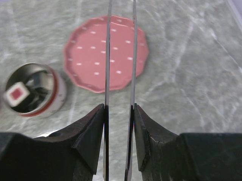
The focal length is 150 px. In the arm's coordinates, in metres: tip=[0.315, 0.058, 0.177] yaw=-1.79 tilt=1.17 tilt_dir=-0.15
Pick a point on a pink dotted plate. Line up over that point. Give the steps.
Pink dotted plate: at (90, 56)
Where the gripper would land: (134, 121)
Gap right in the image ≈ -0.099 m
Gap up in the image ≈ 0.150 m
Image right, in the arm's axes = (cos(yaw), sin(yaw)) = (cos(-1.79), sin(-1.79)) = (-0.217, -0.976)
Image up, in the arm's axes = (-sin(yaw), cos(yaw)) = (0.976, -0.217)
Move = gap right · image right + gap up · image up = -0.099 · (-0.217, -0.976) + 0.150 · (0.976, -0.217) = (0.168, 0.064) m
Target = tip + move = (0.315, 0.058) + (0.168, 0.064) = (0.483, 0.122) m
Length of the move = √(0.168² + 0.064²) = 0.180 m
Lined up before the move (within 0.02 m)? 0.180 ≥ 0.02, so no
